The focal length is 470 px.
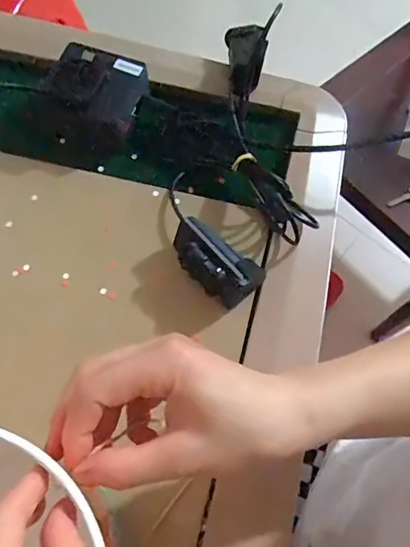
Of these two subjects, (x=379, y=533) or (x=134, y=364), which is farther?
(x=379, y=533)

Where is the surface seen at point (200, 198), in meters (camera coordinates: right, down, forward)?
(-0.004, -0.064, 0.404)

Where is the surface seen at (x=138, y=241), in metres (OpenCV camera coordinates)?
(-0.056, -0.027, 0.402)

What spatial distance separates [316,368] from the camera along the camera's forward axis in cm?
28.0

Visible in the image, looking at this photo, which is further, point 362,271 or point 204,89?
point 362,271

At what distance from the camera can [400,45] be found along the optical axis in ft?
2.91

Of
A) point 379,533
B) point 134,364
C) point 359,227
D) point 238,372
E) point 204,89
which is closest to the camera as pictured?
point 134,364

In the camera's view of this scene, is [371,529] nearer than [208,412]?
No

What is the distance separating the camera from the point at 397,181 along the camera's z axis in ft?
2.85

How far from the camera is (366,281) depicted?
1216mm

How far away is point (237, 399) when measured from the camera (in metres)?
0.23

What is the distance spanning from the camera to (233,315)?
0.37m

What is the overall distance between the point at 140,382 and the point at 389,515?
9.61 inches

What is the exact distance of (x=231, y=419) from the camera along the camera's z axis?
22.6 cm

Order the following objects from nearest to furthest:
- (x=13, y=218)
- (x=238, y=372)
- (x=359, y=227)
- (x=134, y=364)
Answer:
(x=134, y=364) < (x=238, y=372) < (x=13, y=218) < (x=359, y=227)

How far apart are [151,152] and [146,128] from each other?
21 millimetres

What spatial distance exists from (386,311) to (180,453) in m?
1.11

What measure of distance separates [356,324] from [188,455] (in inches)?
42.81

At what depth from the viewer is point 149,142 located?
1.402ft

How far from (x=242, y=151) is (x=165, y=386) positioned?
248 millimetres

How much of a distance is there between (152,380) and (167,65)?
33.9cm

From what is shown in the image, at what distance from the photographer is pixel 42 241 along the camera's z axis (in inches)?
15.78

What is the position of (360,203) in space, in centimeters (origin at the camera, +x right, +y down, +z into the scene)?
(26.4, -11.9, 79.4)
